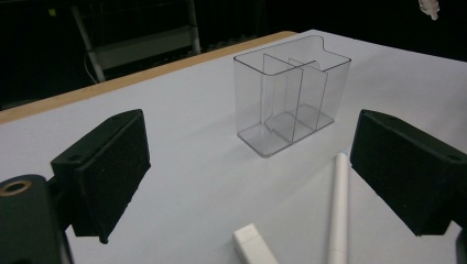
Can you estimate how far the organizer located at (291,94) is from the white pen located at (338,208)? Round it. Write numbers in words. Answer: twelve centimetres
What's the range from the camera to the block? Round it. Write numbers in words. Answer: eighteen centimetres
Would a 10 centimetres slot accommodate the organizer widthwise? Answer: nope
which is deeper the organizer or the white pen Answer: the organizer
